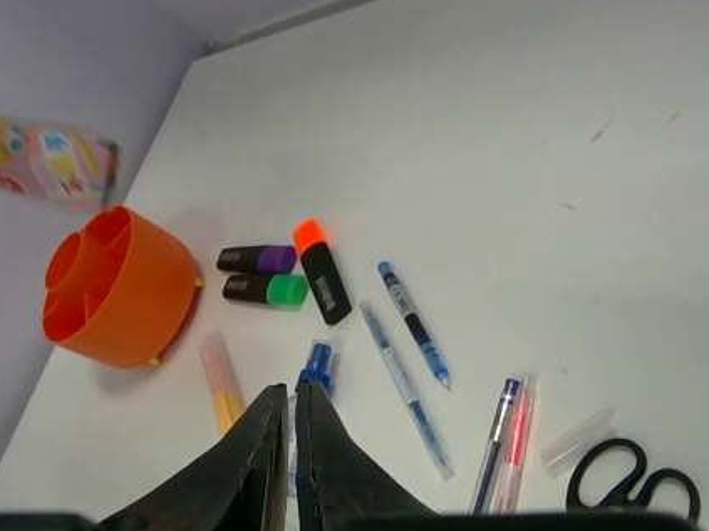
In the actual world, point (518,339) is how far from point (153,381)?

about 37.9 centimeters

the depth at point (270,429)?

about 10.9 centimeters

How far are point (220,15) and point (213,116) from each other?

about 18.1 centimeters

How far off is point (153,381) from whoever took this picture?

about 62.7 centimeters

